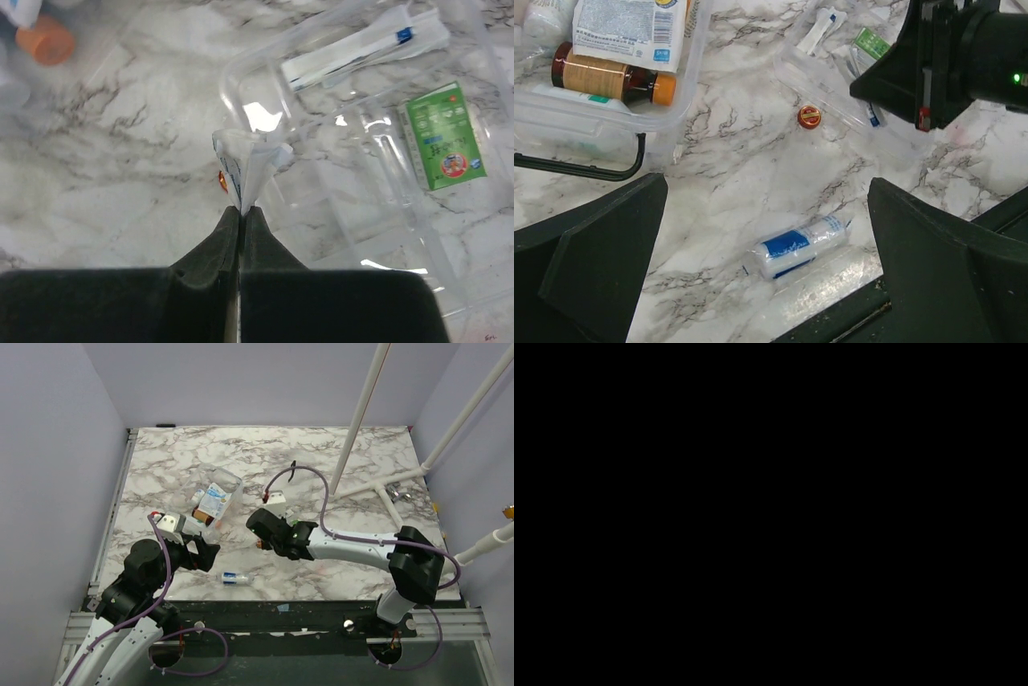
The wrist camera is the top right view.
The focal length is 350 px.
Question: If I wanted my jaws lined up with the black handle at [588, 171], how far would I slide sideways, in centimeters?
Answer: Roughly 12.6 centimeters left for the black handle at [588, 171].

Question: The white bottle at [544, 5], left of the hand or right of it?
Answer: left

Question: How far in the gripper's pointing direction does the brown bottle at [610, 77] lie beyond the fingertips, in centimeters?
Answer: That'd be 15.3 centimeters.

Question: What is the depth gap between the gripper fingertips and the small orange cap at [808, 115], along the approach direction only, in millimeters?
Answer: Something like 189 millimeters.

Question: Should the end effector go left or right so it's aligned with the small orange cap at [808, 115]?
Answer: Confirmed: right.

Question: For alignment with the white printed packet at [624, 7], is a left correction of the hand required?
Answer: Yes

